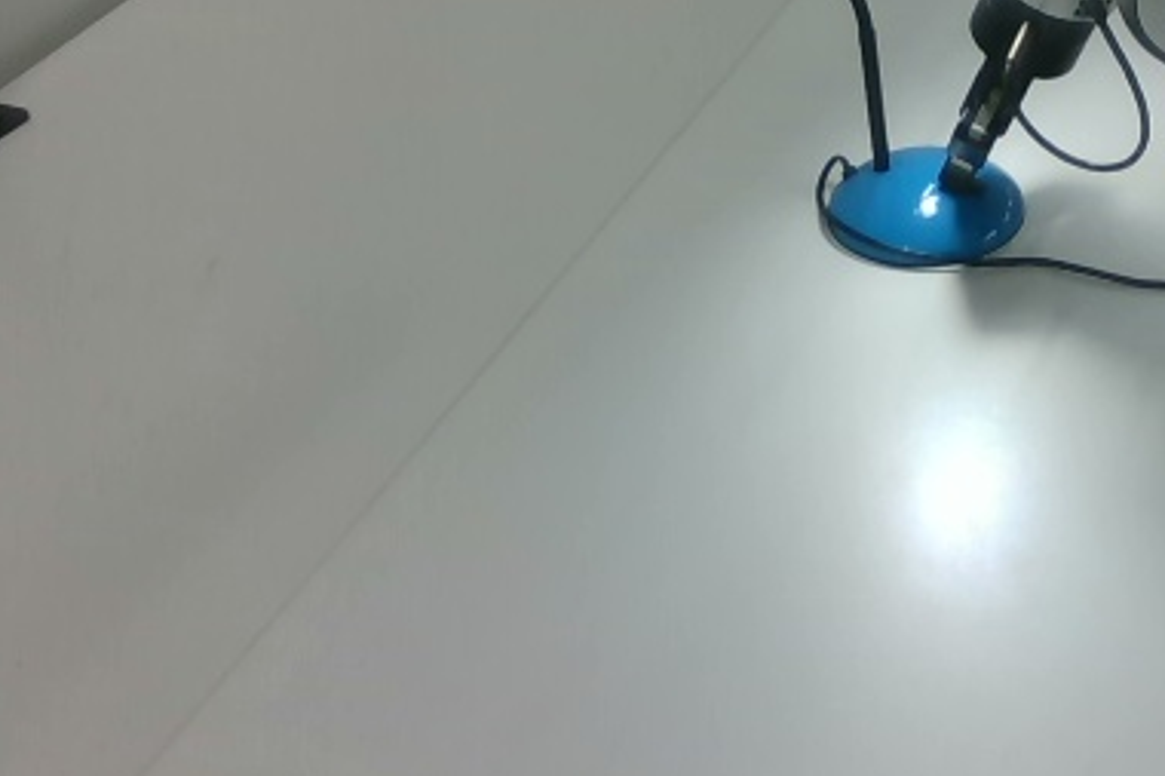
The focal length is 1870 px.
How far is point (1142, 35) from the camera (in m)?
1.010
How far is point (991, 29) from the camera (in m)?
1.156
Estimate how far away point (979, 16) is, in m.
1.165
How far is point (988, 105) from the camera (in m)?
1.181
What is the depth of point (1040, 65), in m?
1.159
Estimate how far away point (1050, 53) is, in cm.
115.1
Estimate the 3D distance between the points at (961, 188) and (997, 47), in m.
0.136
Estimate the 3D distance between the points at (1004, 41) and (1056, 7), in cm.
4.7
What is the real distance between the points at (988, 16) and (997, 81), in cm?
4.1
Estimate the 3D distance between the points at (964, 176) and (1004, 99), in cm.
9.5
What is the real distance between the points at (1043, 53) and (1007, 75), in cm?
2.8
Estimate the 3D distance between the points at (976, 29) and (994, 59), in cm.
2.3
